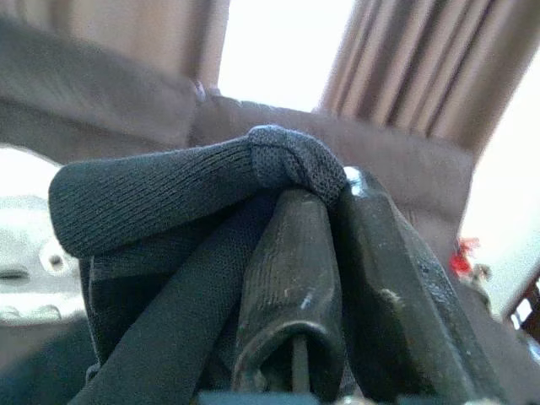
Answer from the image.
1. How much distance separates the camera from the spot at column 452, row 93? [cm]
105.7 centimetres, roughly.
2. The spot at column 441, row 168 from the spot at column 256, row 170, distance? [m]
About 0.952 metres.
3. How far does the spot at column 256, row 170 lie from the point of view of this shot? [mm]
Estimated at 85 millimetres.
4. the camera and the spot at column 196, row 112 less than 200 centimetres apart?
Yes
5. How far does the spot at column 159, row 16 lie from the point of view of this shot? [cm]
About 94.5 centimetres.
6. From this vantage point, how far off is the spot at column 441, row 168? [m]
It's roughly 0.910 metres from the lens.
